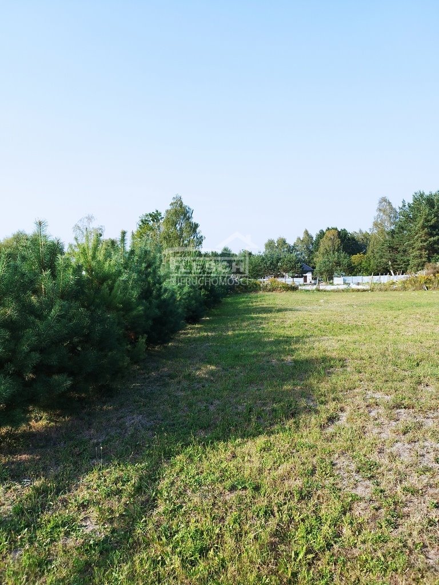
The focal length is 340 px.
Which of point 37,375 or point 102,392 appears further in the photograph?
point 102,392

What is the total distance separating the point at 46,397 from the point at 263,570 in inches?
87.7

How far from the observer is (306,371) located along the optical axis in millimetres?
4812

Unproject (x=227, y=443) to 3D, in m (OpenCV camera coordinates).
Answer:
(0.07, 1.28, 2.90)

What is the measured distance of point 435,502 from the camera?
2115mm

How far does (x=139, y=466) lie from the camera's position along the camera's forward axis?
2578 mm

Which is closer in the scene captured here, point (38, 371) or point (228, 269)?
point (38, 371)

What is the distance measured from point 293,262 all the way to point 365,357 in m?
46.9

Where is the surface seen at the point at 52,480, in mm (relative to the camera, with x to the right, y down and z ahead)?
(-1188, 1334, 2430)

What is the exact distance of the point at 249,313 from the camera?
12.5 m

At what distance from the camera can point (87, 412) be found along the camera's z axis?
3.67 metres

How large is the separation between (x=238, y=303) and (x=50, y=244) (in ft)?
46.6

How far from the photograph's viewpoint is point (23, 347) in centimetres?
273

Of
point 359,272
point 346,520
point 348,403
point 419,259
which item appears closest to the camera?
point 346,520

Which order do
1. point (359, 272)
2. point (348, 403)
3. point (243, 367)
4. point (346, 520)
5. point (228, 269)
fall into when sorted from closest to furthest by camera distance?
point (346, 520) → point (348, 403) → point (243, 367) → point (228, 269) → point (359, 272)

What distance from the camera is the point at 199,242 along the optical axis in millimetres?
31500

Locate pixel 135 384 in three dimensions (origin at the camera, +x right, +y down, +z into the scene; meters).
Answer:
(-1.14, 1.25, 4.64)

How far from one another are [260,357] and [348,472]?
3318 millimetres

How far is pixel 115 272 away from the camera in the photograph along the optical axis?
173 inches

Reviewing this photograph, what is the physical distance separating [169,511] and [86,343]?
1967 millimetres

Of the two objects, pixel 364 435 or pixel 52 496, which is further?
pixel 364 435

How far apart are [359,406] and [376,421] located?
35 centimetres

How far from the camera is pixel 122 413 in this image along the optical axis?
3.62 m
